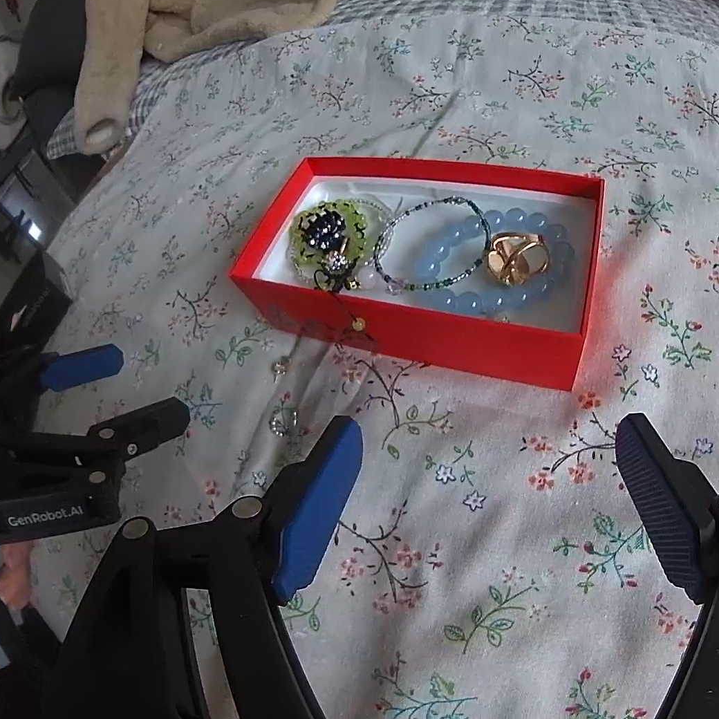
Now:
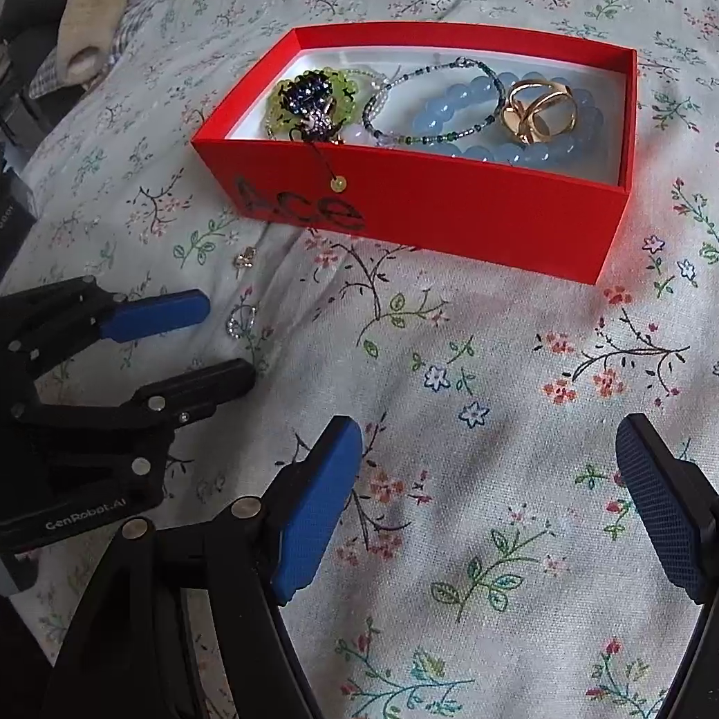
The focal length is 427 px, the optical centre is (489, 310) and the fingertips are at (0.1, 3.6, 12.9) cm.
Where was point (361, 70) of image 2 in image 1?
[368, 200]
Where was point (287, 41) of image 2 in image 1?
[302, 170]
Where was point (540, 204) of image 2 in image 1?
[519, 345]
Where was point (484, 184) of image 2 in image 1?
[475, 333]
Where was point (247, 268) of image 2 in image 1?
[283, 374]
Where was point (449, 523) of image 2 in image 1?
[456, 581]
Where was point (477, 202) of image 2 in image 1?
[470, 342]
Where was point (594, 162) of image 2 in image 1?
[565, 297]
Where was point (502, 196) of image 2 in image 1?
[490, 340]
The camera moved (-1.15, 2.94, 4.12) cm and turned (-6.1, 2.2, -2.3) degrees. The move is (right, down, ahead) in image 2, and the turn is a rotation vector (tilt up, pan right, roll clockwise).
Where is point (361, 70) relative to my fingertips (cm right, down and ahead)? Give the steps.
In image 1: (368, 200)
Lens distortion: too large to triangulate
Estimated depth ≈ 18.3 cm
Right of the camera ≈ -6.5 cm
Down from the camera ≈ -12.1 cm
Offset = (right, down, depth) - fingertips = (-6.5, -12.1, 18.3) - (0.1, 3.6, 12.9) = (-6.6, -15.7, 5.4) cm
Would closing now pinch that exact spot? no
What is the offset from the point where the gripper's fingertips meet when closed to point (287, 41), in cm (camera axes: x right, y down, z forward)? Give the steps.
In image 1: (302, 170)
Lens distortion: too large to triangulate
Estimated depth ≈ 17.4 cm
Right of the camera ≈ -10.6 cm
Down from the camera ≈ -14.2 cm
Offset = (right, down, depth) - fingertips = (-10.6, -14.2, 17.4) - (0.1, 3.6, 12.9) = (-10.7, -17.8, 4.5) cm
Would closing now pinch that exact spot? no
